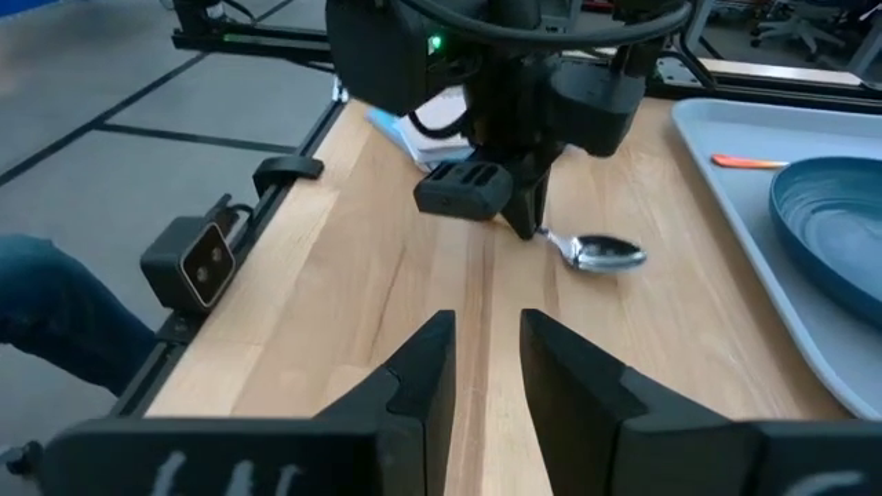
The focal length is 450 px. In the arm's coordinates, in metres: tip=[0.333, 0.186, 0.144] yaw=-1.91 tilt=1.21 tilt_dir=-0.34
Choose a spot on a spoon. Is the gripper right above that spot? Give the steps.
Spoon: at (598, 254)
Going straight down, the gripper lands: below the picture
Offset right in the picture ≈ 0.102 m
Offset up in the picture ≈ 0.173 m
Picture right, in the arm's axes = (cos(yaw), sin(yaw)) = (cos(-1.91), sin(-1.91)) = (-0.333, -0.943)
Picture up, in the arm's axes = (-sin(yaw), cos(yaw)) = (0.943, -0.333)
Move = offset right · picture right + offset up · picture up = 0.102 · (-0.333, -0.943) + 0.173 · (0.943, -0.333) = (0.129, -0.154) m
Target = tip + move = (0.333, 0.186) + (0.129, -0.154) = (0.462, 0.032) m
Distance to move = √(0.129² + (-0.154)²) = 0.201 m
Lined up (within 0.02 m)? 0.201 ≥ 0.02, so no
